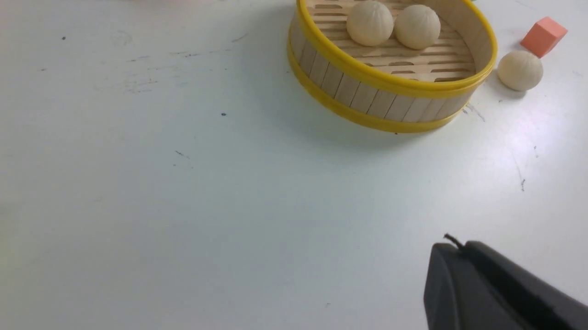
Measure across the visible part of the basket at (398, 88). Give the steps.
Real span ≈ 20.8 cm
Opposite edges: (291, 66), (493, 66)
Span in pixels = 493 − 291 = 202 px
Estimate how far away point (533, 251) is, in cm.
38.0
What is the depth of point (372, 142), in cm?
41.8
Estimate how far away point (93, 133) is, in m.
0.355
